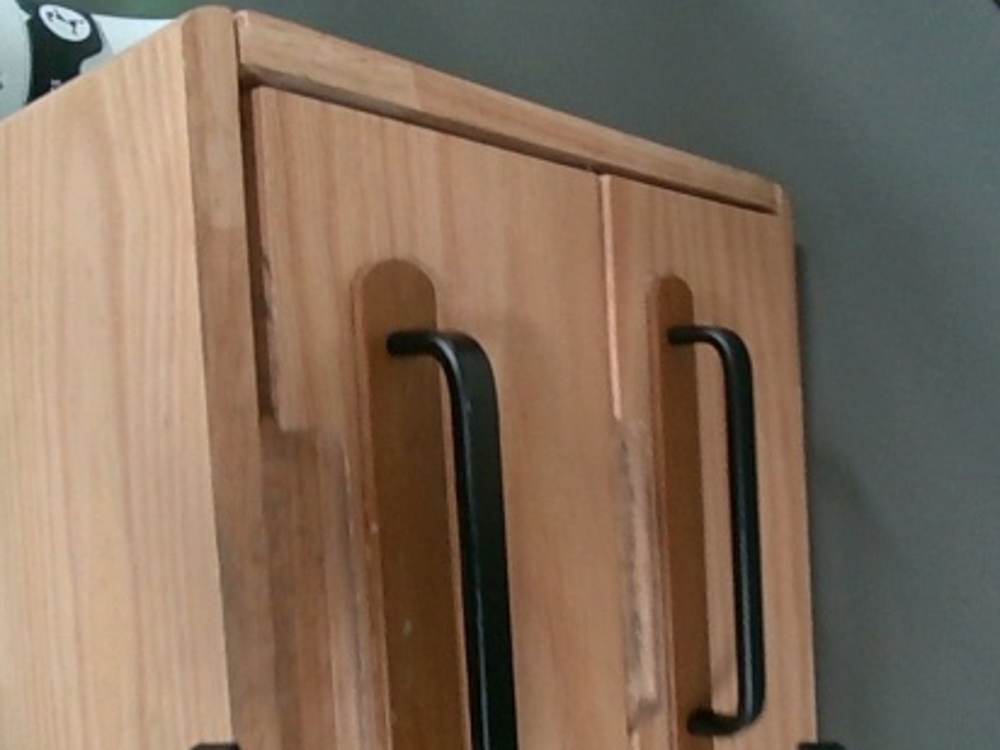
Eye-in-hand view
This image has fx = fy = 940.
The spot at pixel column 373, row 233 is 28.8 centimeters above the table.
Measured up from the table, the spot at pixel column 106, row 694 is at 34.5 centimeters.
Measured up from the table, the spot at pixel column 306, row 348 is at 31.3 centimeters.
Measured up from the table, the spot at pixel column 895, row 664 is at 0.0 centimeters.
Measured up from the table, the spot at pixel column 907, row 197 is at 0.0 centimeters.
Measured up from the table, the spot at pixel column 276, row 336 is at 32.3 centimeters.
